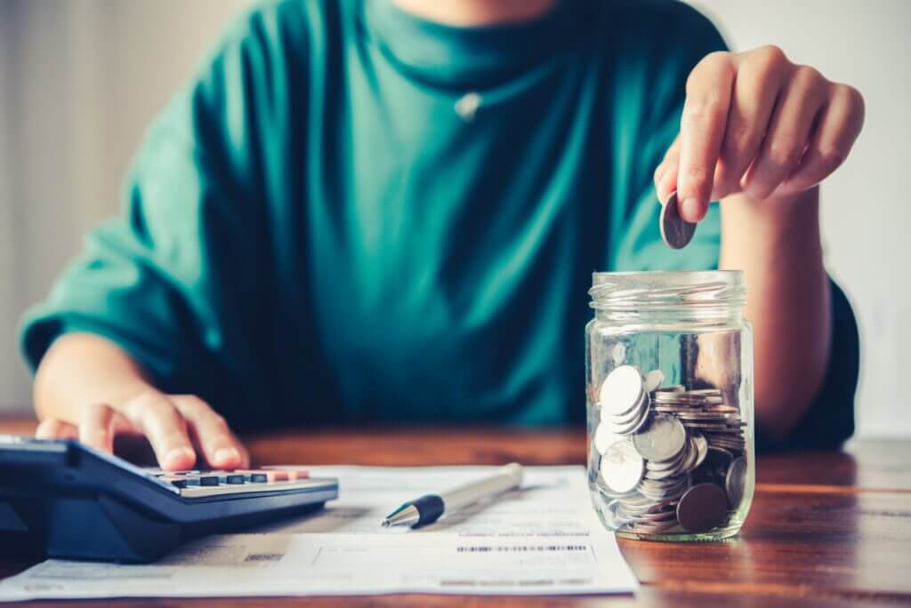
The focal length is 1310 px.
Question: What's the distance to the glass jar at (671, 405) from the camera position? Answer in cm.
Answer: 53

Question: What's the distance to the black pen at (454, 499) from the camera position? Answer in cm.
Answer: 59

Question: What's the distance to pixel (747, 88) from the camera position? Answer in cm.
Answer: 61

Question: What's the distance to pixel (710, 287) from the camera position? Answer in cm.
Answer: 55

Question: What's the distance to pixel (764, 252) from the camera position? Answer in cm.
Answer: 75

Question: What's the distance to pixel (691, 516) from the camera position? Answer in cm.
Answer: 53

